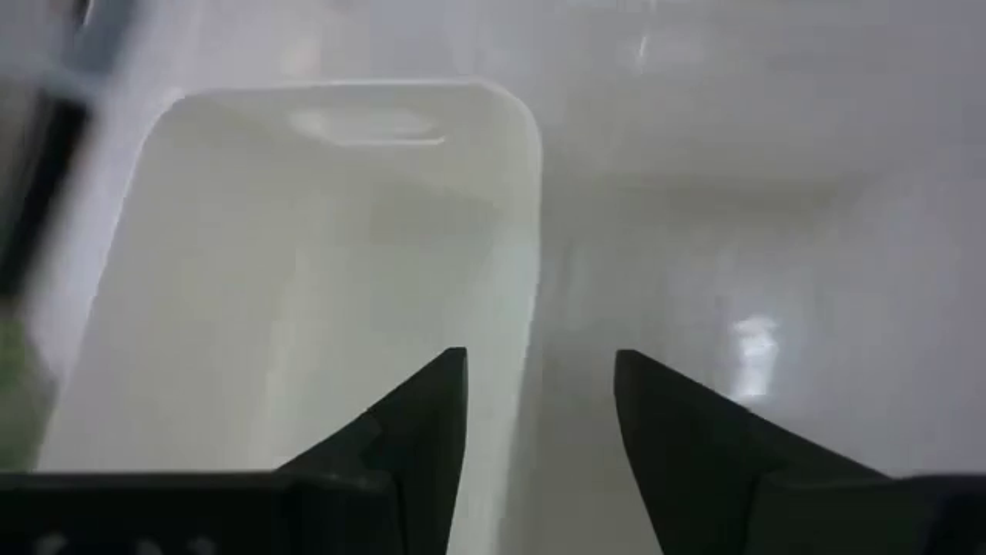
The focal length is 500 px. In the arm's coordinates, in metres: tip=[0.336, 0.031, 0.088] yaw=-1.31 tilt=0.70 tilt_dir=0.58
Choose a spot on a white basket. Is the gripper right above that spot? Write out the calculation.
White basket: at (310, 293)
Spot straight below the gripper: (586, 401)
Offset right in the picture ≈ -0.123 m
Offset up in the picture ≈ 0.050 m
Picture right, in the arm's axes = (cos(yaw), sin(yaw)) = (cos(-1.31), sin(-1.31)) = (0.258, -0.966)
Picture up, in the arm's axes = (-sin(yaw), cos(yaw)) = (0.966, 0.258)
Move = offset right · picture right + offset up · picture up = -0.123 · (0.258, -0.966) + 0.050 · (0.966, 0.258) = (0.017, 0.132) m
New position = tip + move = (0.336, 0.031) + (0.017, 0.132) = (0.353, 0.163) m
Length of the move = √(0.017² + 0.132²) = 0.133 m
Lined up (within 0.02 m)? 0.133 ≥ 0.02, so no
